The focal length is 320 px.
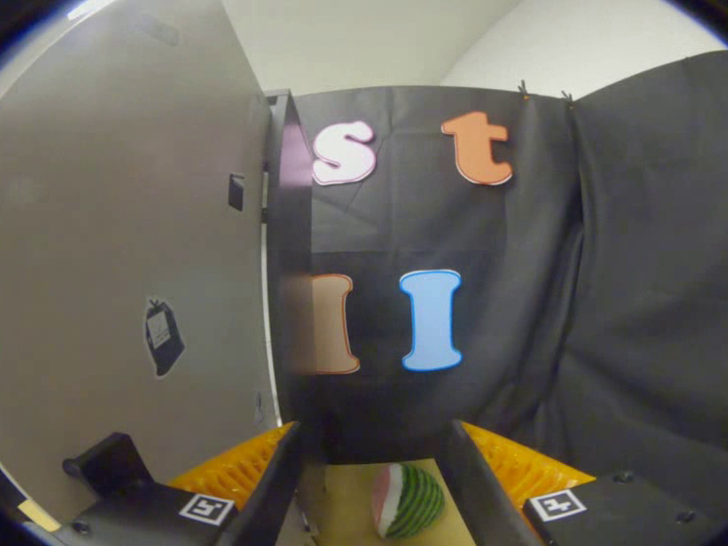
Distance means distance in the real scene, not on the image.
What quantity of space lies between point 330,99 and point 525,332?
952 mm

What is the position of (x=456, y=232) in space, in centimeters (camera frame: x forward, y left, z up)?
(80.8, -24.0, 12.3)

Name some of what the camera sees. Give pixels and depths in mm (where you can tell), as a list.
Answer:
- black sticker [163,336]
- black handle [106,462]
- toy watermelon slice [408,501]: 537 mm
- small black fitting [235,191]
- glossy dark panel [289,231]

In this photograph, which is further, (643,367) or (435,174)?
(435,174)

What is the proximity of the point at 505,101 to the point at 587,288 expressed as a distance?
66.7 cm

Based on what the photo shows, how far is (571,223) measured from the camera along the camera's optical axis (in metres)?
0.703

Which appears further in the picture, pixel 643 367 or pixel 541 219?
pixel 541 219

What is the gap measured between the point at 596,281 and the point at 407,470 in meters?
0.742

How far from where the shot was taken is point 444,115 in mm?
793

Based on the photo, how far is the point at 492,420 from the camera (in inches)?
31.29

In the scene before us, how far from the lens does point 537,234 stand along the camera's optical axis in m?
0.731

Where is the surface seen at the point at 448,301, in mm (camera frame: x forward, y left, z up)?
(803, -216, -82)

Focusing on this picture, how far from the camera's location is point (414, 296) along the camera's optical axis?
2.680 feet

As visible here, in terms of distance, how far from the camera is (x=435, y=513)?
1.667ft

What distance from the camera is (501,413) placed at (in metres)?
0.792

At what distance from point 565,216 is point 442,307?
42.9 centimetres

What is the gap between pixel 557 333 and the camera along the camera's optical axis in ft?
2.378
